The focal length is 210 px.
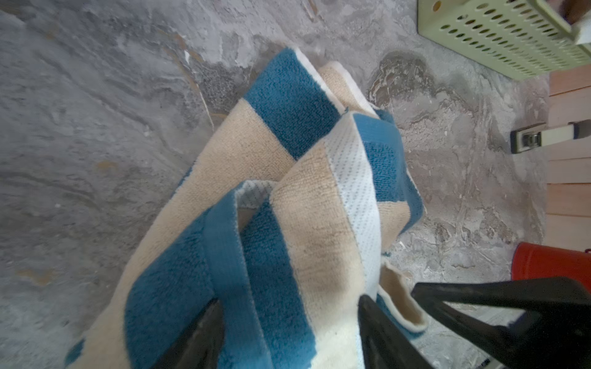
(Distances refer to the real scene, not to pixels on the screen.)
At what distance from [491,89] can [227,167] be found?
1.365 feet

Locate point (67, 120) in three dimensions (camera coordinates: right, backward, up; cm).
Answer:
(-11.9, -11.1, 3.5)

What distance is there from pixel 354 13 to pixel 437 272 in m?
0.294

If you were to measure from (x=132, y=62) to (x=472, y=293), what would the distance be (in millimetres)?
241

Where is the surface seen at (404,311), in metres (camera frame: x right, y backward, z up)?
(0.077, -0.139, -0.077)

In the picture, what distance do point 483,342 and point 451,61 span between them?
11.65 inches

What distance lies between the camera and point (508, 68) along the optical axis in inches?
12.18

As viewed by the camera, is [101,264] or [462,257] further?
[462,257]

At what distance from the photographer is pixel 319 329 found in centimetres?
10.6

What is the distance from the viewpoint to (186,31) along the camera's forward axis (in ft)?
0.442

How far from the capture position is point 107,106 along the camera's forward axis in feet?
0.388

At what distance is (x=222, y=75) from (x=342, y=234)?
0.420ft

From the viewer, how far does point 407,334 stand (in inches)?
5.13

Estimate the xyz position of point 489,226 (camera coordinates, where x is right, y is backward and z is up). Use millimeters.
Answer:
(314, -324, -54)

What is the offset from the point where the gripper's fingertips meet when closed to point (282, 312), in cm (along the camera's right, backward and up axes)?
(-0.3, -0.8, -0.6)

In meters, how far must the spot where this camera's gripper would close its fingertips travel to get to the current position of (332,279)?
0.026

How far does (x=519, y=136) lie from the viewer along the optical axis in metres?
0.345

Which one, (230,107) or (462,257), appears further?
(462,257)

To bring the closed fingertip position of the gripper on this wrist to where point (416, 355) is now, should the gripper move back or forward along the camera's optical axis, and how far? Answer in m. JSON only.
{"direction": "back", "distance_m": 0.033}

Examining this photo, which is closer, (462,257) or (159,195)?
(159,195)

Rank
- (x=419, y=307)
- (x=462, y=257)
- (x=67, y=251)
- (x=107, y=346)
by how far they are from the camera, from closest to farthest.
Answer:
(x=107, y=346) < (x=67, y=251) < (x=419, y=307) < (x=462, y=257)

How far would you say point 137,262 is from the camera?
0.107 meters

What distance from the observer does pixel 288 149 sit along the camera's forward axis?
0.469 ft

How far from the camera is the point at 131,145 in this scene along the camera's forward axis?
0.123 meters

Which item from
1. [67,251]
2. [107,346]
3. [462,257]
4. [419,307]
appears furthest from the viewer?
[462,257]

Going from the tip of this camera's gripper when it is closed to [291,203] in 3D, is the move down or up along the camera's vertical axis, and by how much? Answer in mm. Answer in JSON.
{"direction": "up", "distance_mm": 44}

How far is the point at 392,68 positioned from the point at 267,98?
16.1 centimetres
